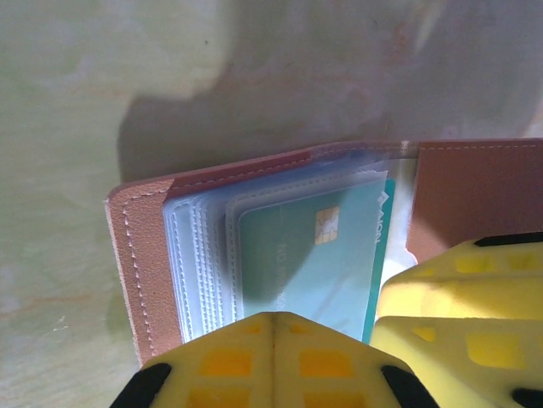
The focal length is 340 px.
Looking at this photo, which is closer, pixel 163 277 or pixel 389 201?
pixel 163 277

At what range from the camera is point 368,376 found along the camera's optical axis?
60 millimetres

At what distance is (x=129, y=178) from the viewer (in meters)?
0.080

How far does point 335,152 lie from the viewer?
0.356ft

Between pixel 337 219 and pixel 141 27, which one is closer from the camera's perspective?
pixel 141 27

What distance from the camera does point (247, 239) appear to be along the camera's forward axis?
0.085 metres

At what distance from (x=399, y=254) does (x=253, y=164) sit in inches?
2.80

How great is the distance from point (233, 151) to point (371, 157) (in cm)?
4.6

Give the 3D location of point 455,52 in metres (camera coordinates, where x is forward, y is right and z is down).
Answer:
(0.130, 0.072, -0.059)

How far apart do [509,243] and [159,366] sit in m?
0.106

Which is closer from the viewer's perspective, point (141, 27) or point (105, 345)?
point (141, 27)

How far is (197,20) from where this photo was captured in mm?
77

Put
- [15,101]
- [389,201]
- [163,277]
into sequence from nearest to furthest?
[15,101] → [163,277] → [389,201]

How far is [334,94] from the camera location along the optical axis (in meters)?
0.105

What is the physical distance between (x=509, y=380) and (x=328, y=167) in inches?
2.47

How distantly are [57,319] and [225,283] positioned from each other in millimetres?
42

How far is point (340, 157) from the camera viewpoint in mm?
107

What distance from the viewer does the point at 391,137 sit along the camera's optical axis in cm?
12.7

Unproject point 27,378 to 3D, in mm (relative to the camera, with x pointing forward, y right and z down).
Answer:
(83, -61, 43)

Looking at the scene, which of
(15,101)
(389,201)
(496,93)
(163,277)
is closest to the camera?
(15,101)

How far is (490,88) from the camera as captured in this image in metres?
0.152

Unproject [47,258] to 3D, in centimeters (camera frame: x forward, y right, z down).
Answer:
(7.6, -5.1, 1.3)

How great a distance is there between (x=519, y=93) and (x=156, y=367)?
20.0 centimetres
